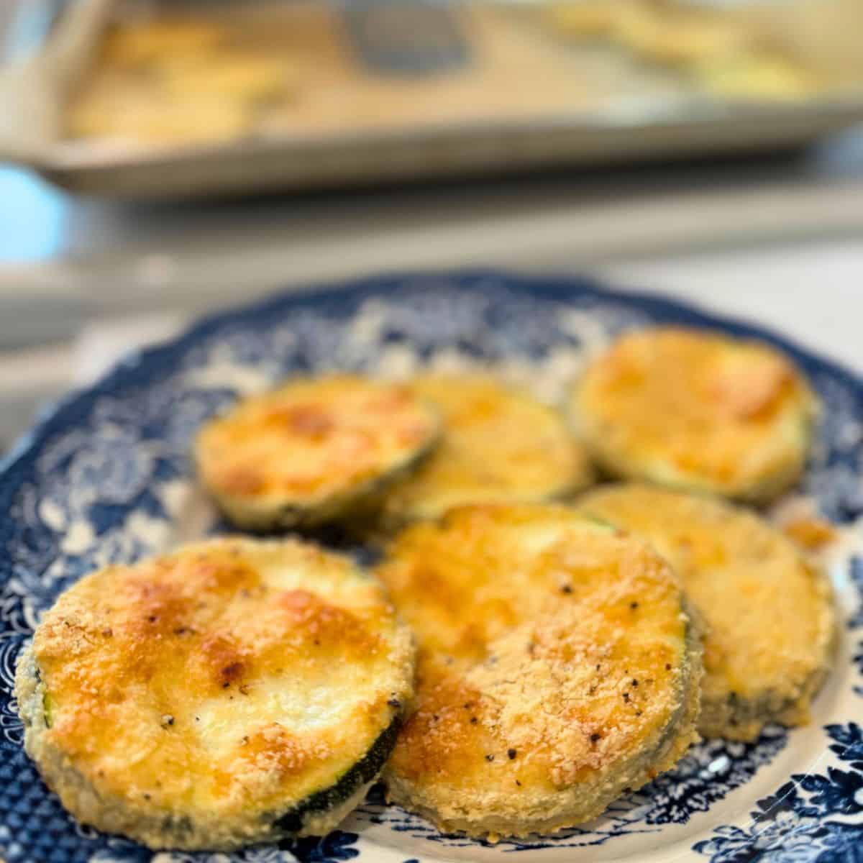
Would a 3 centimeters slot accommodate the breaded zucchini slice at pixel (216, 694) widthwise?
nope
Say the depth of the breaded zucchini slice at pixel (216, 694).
The depth of the breaded zucchini slice at pixel (216, 694) is 25 centimeters.
